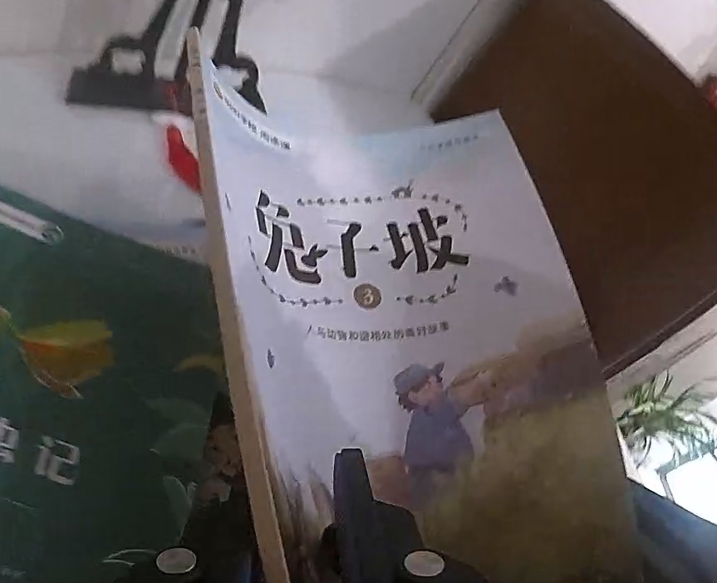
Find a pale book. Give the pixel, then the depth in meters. (413, 326), 0.186m
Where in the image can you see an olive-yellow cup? There isn't an olive-yellow cup in this view.
